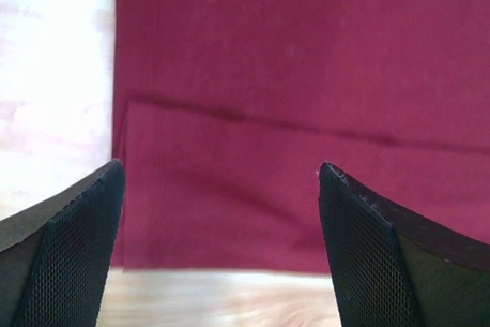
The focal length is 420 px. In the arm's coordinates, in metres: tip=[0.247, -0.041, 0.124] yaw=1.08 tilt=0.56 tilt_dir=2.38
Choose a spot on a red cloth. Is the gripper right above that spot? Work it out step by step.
Red cloth: pixel (352, 13)
Going straight down, the gripper lands at: (190, 92)
Gap right in the image: about 0.102 m
Gap up in the image: about 0.047 m
Image right, in the arm's axes = (cos(yaw), sin(yaw)) = (cos(1.08), sin(1.08)) = (0.471, 0.882)
Image up, in the arm's axes = (-sin(yaw), cos(yaw)) = (-0.882, 0.471)
Move = gap right * image right + gap up * image up = 0.102 * (0.471, 0.882) + 0.047 * (-0.882, 0.471) = (0.007, 0.112) m
New position = tip + move = (0.247, -0.041) + (0.007, 0.112) = (0.254, 0.071) m
Length of the move = sqrt(0.007^2 + 0.112^2) = 0.112 m
Lined up (within 0.02 m)? 0.112 >= 0.02, so no
